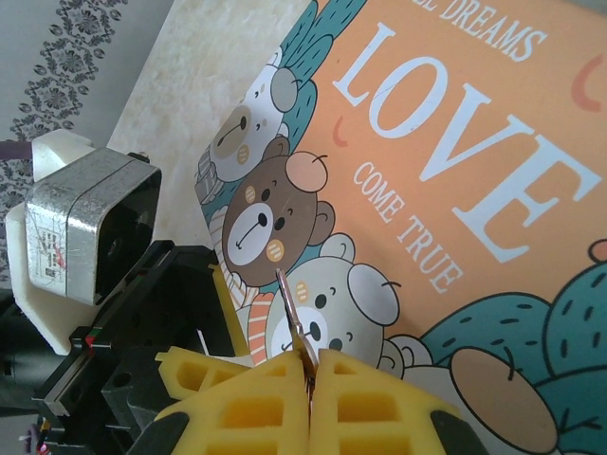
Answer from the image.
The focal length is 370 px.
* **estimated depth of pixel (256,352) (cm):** 12.8
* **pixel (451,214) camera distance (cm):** 8.7
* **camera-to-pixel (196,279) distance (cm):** 18.1
